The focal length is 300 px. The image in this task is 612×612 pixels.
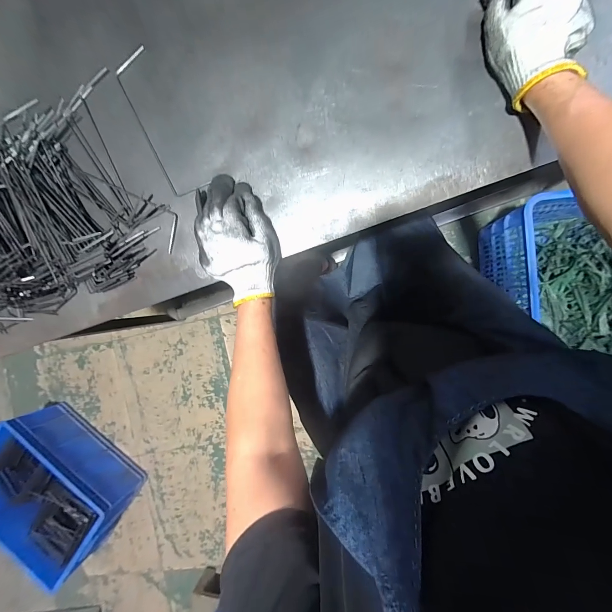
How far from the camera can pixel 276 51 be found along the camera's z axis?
1.263ft

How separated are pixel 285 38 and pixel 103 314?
0.46m

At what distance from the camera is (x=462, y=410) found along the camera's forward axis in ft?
0.70

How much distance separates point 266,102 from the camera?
393 mm

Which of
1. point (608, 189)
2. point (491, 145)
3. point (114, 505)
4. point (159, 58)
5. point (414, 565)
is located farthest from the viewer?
point (114, 505)

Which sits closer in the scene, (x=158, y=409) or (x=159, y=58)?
(x=159, y=58)

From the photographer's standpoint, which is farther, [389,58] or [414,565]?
[389,58]

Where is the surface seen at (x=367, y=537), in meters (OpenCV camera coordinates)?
(0.039, 0.145, 0.189)

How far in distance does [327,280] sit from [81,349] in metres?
1.21

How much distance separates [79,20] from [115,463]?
1427mm

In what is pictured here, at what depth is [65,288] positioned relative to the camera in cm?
44.7

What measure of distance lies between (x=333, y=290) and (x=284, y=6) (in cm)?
48.4

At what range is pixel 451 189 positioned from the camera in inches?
14.64

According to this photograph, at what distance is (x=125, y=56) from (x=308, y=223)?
34.6 centimetres

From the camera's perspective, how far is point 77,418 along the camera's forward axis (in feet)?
4.23

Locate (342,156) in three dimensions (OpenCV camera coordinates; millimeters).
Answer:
(47, -191, 384)

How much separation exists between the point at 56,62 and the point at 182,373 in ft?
3.34

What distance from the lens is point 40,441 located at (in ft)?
3.83

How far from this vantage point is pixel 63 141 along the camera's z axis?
440 mm

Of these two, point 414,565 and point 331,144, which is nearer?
point 414,565

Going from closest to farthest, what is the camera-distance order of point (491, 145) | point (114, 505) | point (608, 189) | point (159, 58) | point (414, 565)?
point (414, 565), point (608, 189), point (491, 145), point (159, 58), point (114, 505)

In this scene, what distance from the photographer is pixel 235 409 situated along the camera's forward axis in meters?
0.31

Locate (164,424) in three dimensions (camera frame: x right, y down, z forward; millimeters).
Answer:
(-600, 503, 1275)
